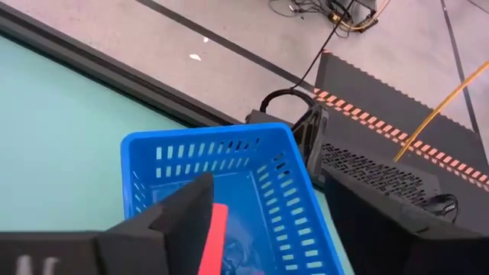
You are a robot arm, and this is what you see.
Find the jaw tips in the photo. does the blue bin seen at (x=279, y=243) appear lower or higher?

lower

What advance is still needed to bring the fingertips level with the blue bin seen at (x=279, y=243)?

approximately 5.4 centimeters

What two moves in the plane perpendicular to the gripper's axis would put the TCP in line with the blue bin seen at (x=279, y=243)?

right by 1.5 centimeters; down by 8.7 centimeters

